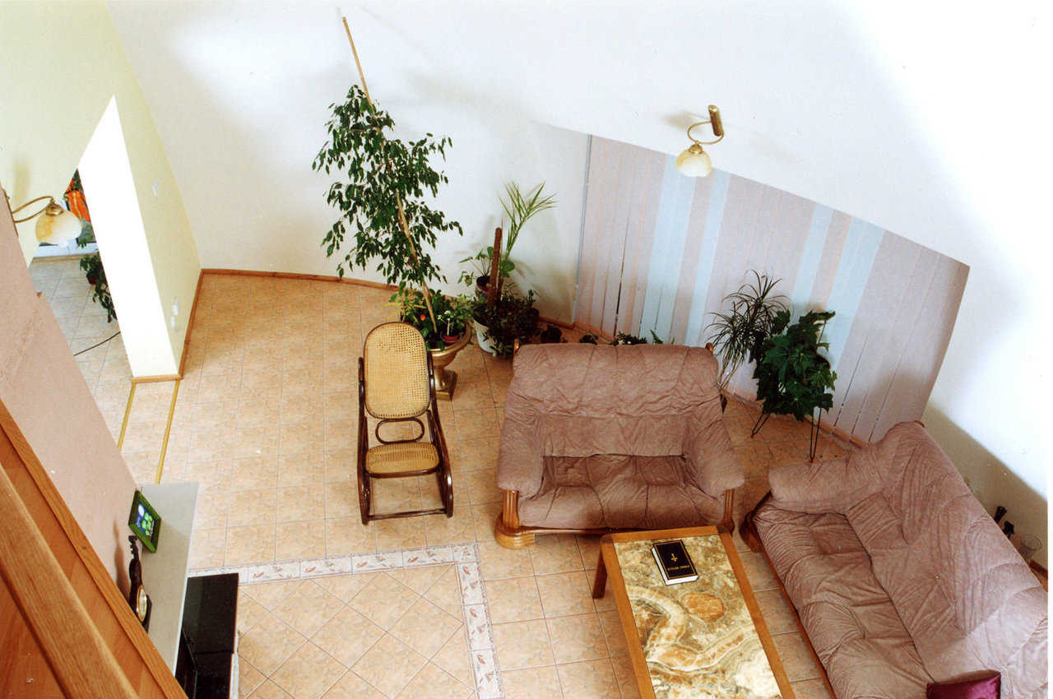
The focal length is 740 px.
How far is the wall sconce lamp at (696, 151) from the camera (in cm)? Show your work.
Edge pixels: (715, 105), (688, 177)
Physical span: about 39.3 cm
Span in pixels = sqrt((715 - 688)^2 + (177 - 105)^2) = 77 px
Depth = focal length * physical span / span in pixels = 740 * 39.3 / 77 = 377.7 cm
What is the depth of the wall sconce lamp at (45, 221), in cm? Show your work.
Edge pixels: (6, 194), (71, 242)
Physical span: about 37.9 cm
Span in pixels = sqrt((71 - 6)^2 + (242 - 194)^2) = 81 px
Depth = focal length * physical span / span in pixels = 740 * 37.9 / 81 = 346.2 cm
